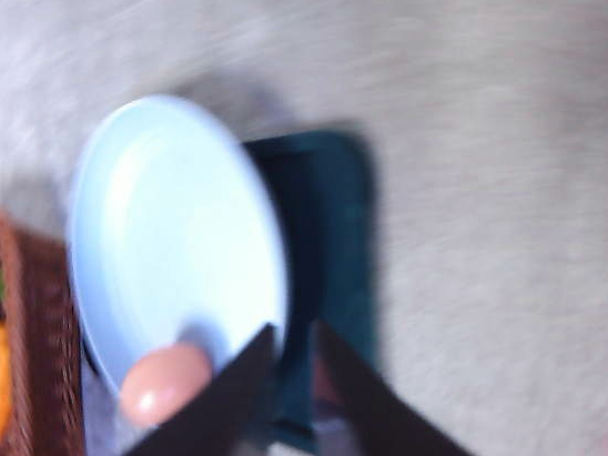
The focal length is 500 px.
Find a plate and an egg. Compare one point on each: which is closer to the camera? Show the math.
Plate: at (178, 255), depth: about 31.3 cm
Egg: at (170, 375), depth: about 28.1 cm
Compare the depths: 28.1 < 31.3
Closer: egg
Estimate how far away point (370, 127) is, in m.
0.226
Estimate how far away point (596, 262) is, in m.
0.172
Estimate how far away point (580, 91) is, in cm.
17.1
